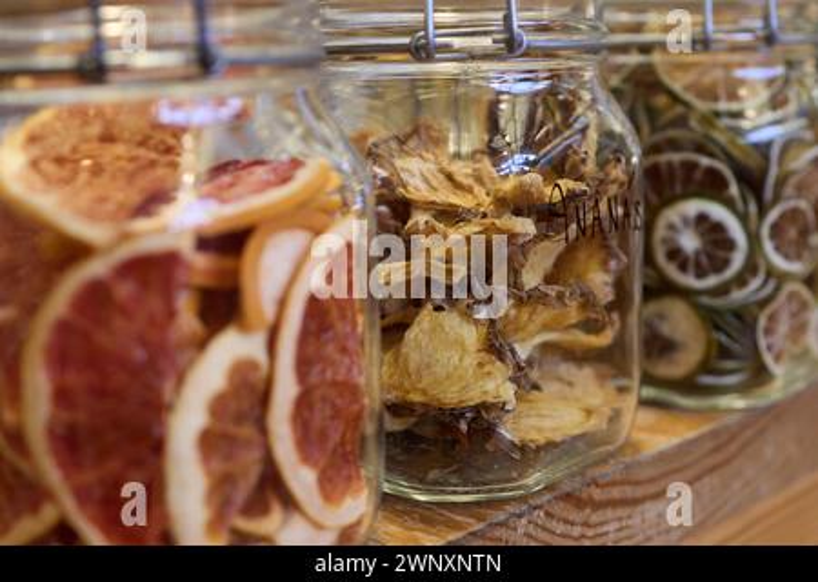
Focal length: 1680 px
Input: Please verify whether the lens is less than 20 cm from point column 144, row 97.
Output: no
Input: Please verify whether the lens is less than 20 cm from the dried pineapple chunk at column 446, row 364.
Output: no
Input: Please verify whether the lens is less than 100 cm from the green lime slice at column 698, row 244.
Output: yes
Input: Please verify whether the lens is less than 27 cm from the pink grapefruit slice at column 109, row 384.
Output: no
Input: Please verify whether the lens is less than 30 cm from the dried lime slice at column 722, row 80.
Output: no
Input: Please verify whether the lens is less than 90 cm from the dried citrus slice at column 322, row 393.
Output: yes
